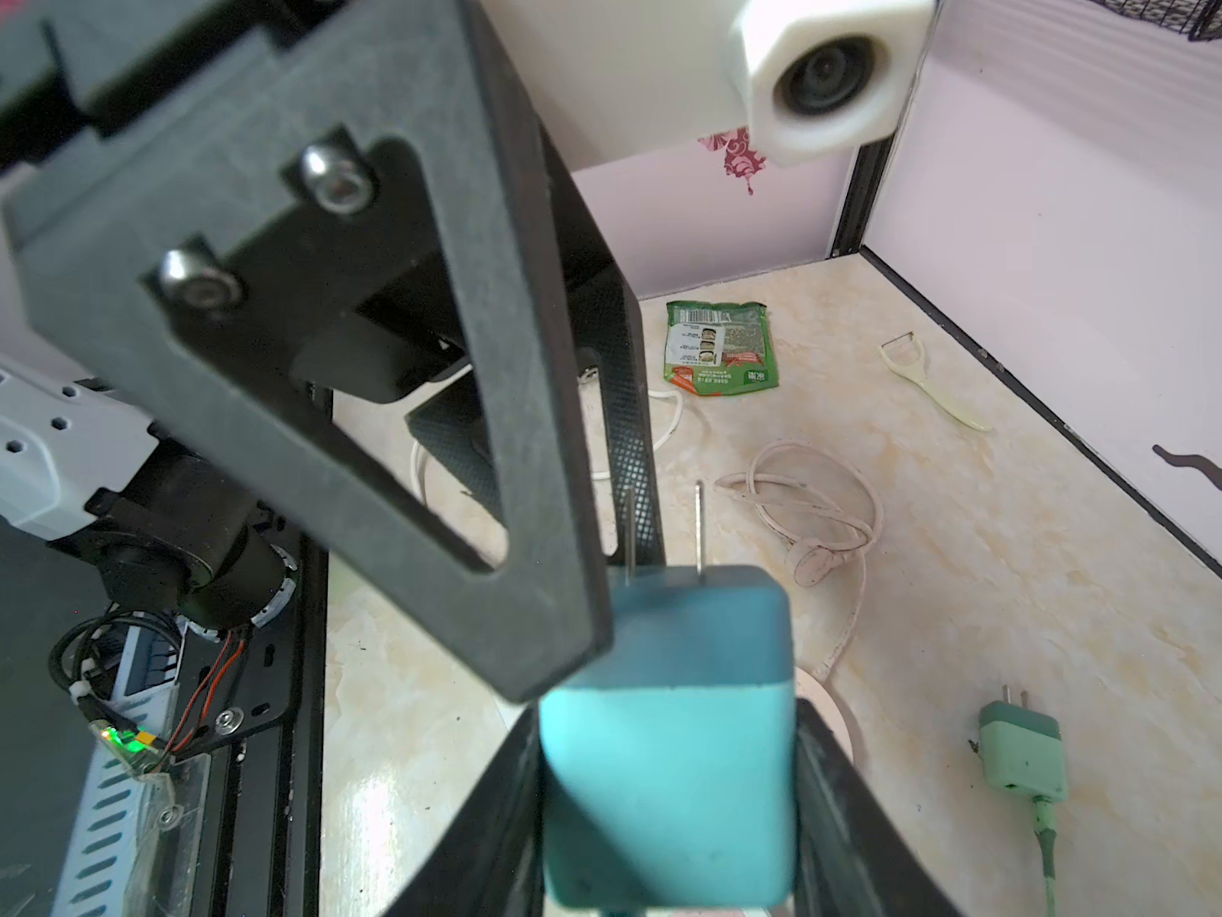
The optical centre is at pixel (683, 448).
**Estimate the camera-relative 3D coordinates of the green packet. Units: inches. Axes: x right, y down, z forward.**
(2.3, -4.1, 23.7)

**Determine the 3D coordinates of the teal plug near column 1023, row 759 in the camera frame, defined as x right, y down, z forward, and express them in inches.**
(8.9, 7.6, 12.9)

